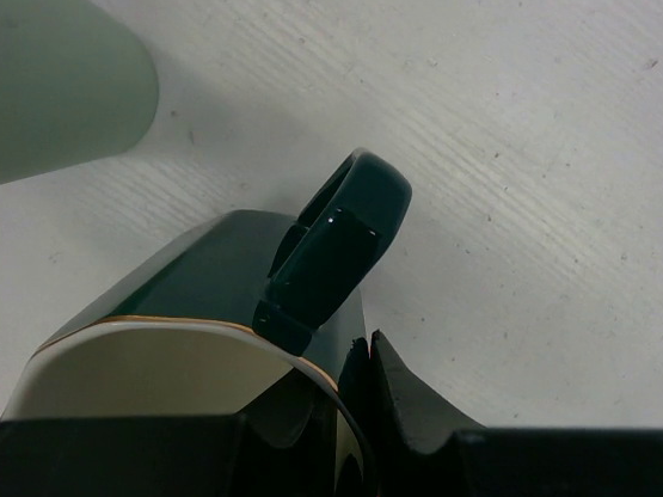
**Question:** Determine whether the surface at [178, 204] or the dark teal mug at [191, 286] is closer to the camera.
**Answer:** the dark teal mug at [191, 286]

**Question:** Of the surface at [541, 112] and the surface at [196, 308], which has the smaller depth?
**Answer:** the surface at [196, 308]

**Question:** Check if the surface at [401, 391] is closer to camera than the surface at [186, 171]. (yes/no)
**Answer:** yes

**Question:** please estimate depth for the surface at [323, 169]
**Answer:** 0.21 meters

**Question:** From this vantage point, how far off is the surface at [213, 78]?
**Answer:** 0.21 meters

